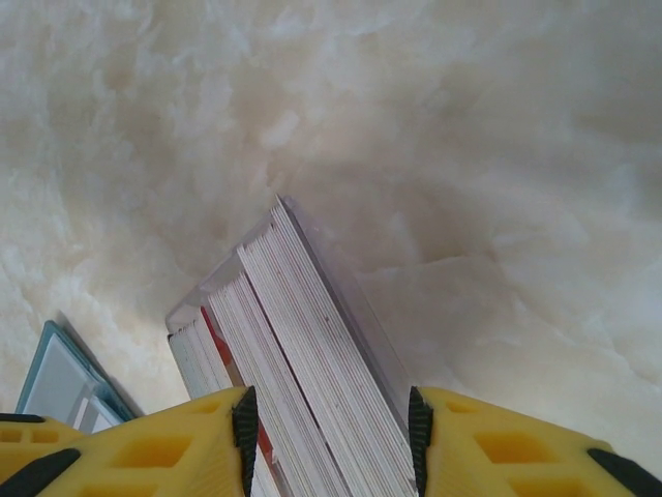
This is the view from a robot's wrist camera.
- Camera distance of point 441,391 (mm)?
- Roughly 86 mm.
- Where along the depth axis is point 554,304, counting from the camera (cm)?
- I'd estimate 15.8 cm.
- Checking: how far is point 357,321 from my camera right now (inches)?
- It's 7.8 in away.
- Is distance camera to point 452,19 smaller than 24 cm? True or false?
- true
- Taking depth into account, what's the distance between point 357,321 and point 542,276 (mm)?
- That's roughly 84 mm.
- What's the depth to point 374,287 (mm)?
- Approximately 193 mm.
